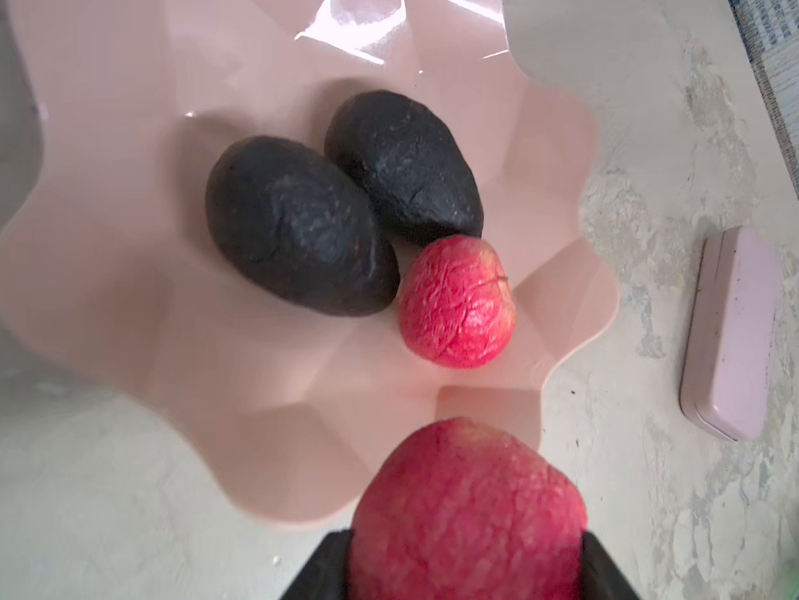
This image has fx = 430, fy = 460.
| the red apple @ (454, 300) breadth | 52 millimetres |
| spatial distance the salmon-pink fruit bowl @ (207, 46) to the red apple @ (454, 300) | 146 millimetres |
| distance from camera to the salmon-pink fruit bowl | 184 millimetres |
